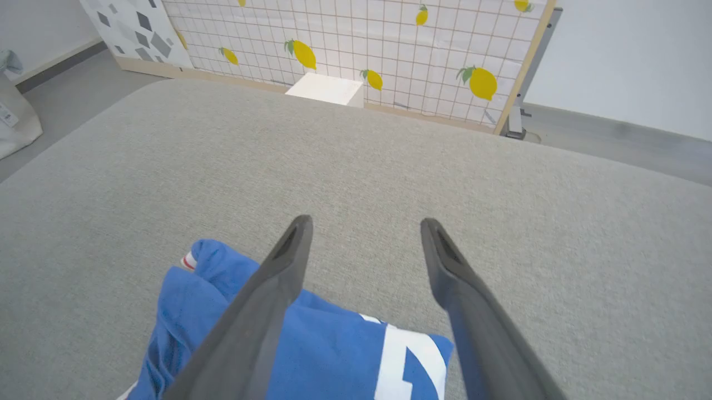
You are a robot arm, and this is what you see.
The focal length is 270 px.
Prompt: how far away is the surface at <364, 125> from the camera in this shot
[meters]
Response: 0.418 meters

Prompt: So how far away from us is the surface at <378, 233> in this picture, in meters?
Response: 0.284 meters

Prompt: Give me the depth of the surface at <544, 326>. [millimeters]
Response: 223 millimeters

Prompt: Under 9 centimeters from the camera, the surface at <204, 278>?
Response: no

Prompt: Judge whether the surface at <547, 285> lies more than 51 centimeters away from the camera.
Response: no

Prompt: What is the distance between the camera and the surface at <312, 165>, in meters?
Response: 0.353 meters

